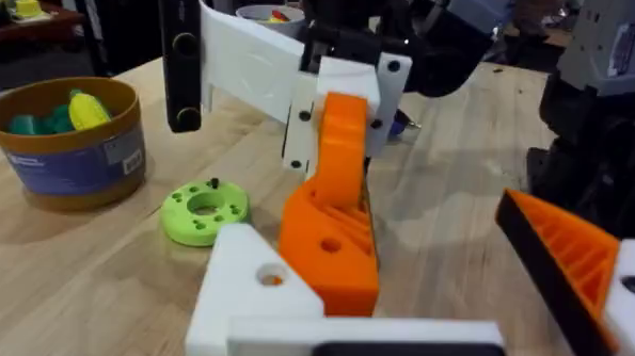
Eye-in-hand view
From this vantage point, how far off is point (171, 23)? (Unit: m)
0.291 m.
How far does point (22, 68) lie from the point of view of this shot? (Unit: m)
2.905 m.
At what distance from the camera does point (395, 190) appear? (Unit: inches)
18.7 in.
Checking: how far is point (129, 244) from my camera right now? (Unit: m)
0.378 m.
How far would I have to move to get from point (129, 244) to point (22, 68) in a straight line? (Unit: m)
3.342 m.
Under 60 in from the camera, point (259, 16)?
Yes.
